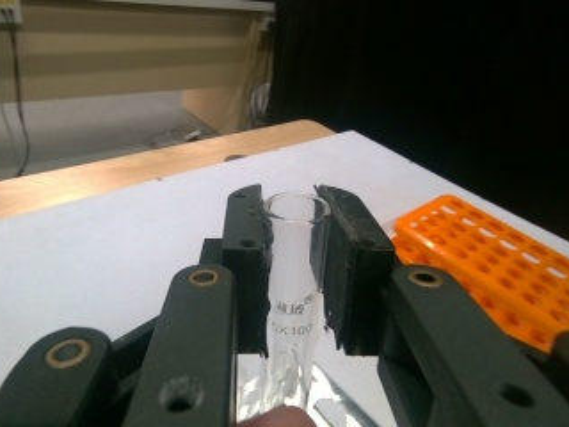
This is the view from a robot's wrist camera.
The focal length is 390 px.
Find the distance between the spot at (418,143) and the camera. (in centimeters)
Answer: Depth: 129.9 cm.
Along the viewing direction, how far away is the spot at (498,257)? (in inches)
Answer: About 15.3 in.
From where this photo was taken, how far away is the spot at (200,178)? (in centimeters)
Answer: Looks like 48.4 cm.
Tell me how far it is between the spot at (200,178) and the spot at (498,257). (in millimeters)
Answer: The distance is about 338 mm.
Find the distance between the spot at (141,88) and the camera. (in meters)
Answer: Roughly 1.604 m from the viewpoint.
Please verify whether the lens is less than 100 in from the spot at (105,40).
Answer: Yes.
